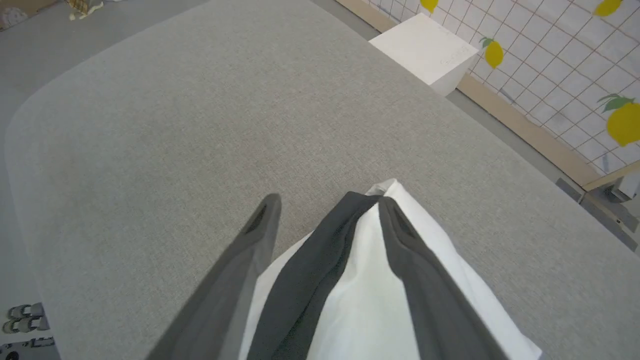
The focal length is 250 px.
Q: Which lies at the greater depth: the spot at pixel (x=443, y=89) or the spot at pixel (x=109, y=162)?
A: The spot at pixel (x=443, y=89)
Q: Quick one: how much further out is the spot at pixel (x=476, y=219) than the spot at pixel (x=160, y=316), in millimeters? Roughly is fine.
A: 34 mm
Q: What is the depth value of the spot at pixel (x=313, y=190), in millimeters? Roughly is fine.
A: 246 mm
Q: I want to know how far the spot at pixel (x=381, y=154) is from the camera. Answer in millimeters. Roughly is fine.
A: 270 mm
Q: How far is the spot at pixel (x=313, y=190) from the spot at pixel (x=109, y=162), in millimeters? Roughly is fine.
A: 235 mm
